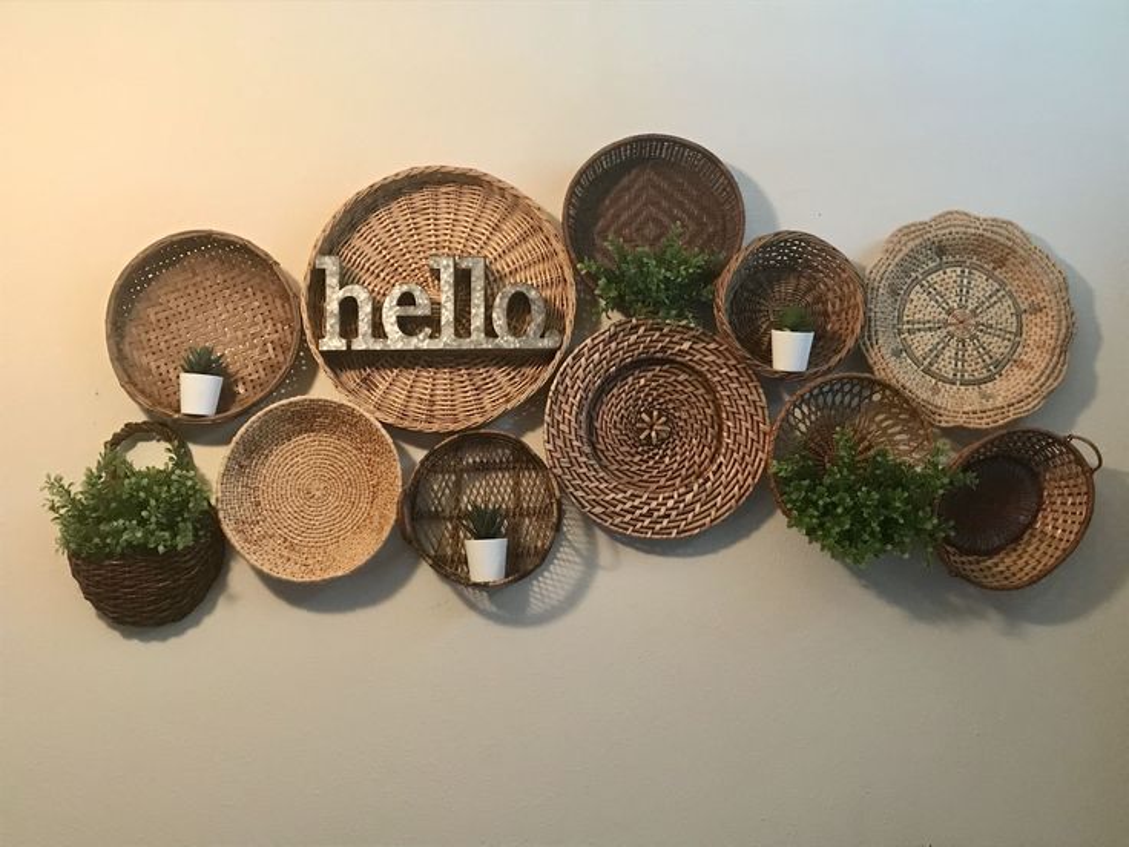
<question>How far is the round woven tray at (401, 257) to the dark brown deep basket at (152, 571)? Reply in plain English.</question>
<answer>Straight line: 59 cm.</answer>
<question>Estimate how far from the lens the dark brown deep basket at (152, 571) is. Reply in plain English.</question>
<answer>I'd say 166 cm.</answer>
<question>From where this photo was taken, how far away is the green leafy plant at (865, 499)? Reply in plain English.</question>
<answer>Depth: 162 cm.</answer>
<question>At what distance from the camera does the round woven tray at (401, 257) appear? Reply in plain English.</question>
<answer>174 cm or so.</answer>
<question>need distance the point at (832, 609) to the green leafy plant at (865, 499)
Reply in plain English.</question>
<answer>About 25 cm, straight-line.</answer>
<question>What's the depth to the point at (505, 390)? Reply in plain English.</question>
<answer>173 cm, roughly.</answer>
